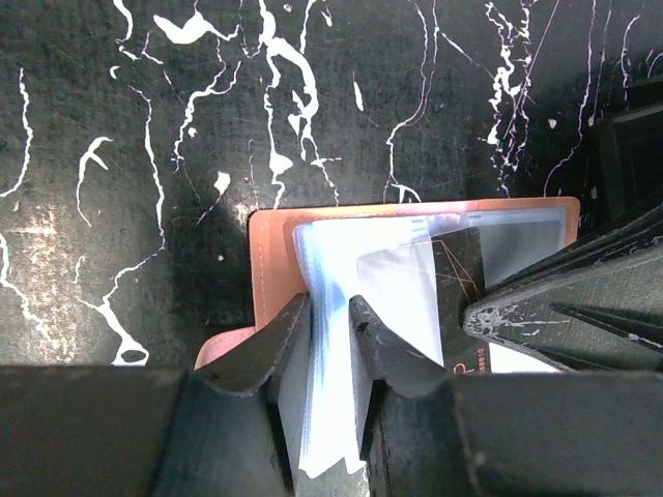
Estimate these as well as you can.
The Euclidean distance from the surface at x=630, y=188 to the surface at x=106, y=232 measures 0.203 m.
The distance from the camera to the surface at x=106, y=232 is 0.126 m.
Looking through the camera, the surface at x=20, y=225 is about 0.117 m away.
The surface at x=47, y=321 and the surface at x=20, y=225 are 0.030 m apart.
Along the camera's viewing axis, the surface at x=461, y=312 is 0.177 m out.
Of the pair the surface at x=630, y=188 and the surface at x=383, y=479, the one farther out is the surface at x=630, y=188.
